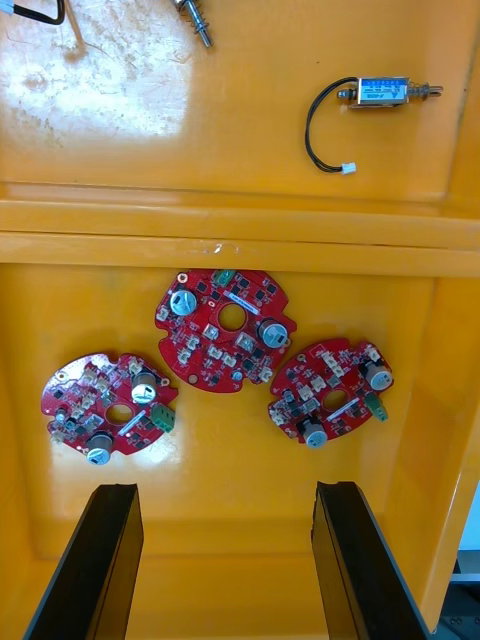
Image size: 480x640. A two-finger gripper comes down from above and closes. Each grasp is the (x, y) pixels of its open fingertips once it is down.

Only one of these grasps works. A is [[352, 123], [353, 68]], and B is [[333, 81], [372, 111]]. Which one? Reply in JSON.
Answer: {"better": "A", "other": "finger_hits_object"}

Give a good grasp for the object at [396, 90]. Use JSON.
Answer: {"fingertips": [[367, 128], [371, 61]]}

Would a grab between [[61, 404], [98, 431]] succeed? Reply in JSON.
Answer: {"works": false, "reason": "too_narrow"}

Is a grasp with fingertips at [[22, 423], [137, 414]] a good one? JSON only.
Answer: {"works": false, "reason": "slips"}

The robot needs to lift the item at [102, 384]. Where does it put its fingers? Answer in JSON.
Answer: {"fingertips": [[89, 340], [182, 422]]}

